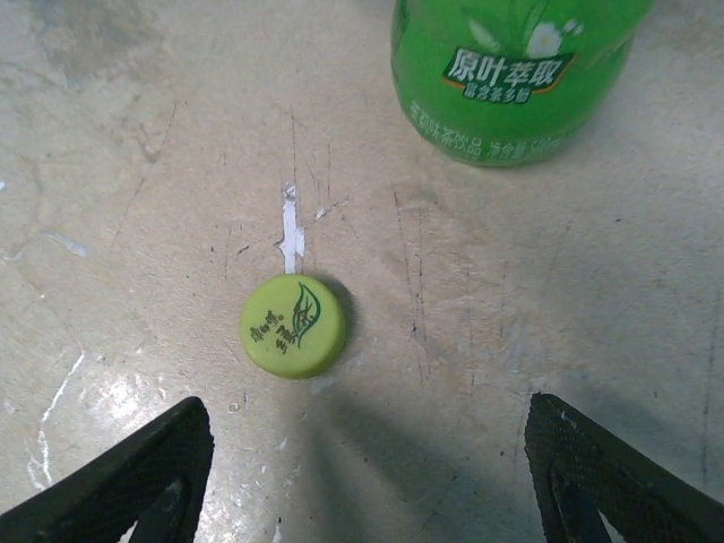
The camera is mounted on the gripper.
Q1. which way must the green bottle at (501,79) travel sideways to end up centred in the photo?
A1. left

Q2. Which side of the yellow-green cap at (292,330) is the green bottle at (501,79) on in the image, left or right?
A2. right

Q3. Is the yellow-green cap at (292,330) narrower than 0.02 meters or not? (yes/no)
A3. no

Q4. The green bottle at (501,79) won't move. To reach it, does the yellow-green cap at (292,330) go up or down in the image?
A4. up

